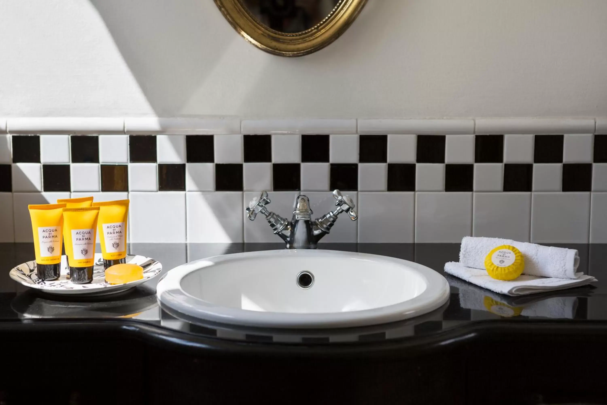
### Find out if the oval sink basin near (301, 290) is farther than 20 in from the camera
Yes.

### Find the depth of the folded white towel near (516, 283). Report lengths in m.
1.099 m.

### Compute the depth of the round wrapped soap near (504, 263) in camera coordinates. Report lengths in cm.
113.7 cm.

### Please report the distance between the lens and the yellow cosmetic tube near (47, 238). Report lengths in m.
1.109 m.

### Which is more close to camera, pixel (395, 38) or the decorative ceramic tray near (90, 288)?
The decorative ceramic tray near (90, 288).

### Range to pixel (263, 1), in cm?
142.2 cm.

